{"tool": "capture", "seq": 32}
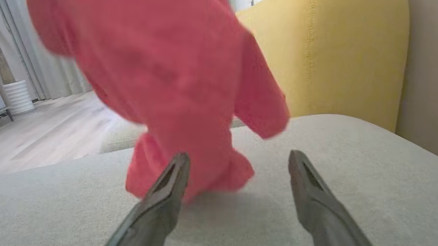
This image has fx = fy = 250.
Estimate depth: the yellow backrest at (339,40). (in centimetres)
Close to 60.3 cm.
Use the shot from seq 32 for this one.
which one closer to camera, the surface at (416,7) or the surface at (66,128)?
Going with the surface at (416,7).
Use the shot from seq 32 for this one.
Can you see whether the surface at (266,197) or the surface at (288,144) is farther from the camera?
It's the surface at (288,144).
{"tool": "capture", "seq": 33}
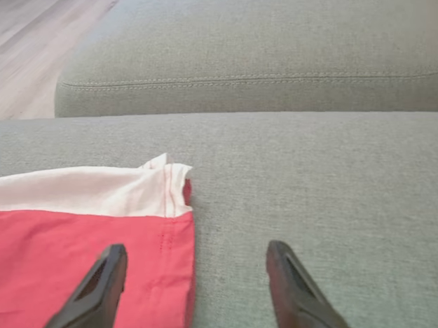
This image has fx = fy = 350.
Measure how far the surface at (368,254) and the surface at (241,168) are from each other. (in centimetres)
Approximately 9.9 cm.
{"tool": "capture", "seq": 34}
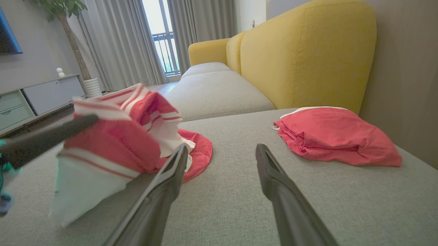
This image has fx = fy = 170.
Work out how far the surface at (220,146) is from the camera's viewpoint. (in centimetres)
It's roughly 34.6 cm from the lens.
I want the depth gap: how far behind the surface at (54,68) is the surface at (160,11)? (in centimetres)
About 74.5 cm further away.
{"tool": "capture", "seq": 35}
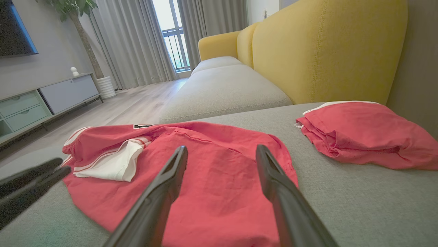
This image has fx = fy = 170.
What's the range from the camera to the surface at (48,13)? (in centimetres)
230.0 cm or so.
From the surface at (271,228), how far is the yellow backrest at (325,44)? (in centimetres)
That's roughly 57.6 cm.
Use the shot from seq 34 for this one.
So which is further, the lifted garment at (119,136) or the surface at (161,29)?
The surface at (161,29) is more distant.
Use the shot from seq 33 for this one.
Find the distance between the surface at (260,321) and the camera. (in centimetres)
I'd say 15.2 cm.
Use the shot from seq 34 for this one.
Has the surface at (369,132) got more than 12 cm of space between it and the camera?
yes
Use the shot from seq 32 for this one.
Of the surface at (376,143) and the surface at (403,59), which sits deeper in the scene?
Farther: the surface at (403,59)
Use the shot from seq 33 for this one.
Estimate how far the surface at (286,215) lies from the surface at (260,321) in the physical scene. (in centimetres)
Approximately 6.9 cm.
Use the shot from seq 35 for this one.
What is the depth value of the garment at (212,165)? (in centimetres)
24.0 cm, roughly.
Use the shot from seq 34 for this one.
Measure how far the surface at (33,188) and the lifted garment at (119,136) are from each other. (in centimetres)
Best guess: 25.0 cm.
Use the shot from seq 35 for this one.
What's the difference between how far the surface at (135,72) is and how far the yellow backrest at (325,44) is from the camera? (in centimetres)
Approximately 310.4 cm.
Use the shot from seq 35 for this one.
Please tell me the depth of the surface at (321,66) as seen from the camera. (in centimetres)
Roughly 54.5 cm from the viewpoint.
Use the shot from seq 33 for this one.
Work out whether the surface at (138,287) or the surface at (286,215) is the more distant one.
the surface at (286,215)
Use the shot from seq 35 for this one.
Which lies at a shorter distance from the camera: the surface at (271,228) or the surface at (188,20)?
The surface at (271,228) is in front.
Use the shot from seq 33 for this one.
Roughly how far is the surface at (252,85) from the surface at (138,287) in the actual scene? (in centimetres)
33.2 cm or so.
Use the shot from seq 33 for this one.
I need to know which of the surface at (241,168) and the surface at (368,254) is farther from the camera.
Farther: the surface at (241,168)
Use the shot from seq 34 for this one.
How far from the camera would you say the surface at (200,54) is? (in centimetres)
The camera is 267.8 cm from the surface at (200,54).
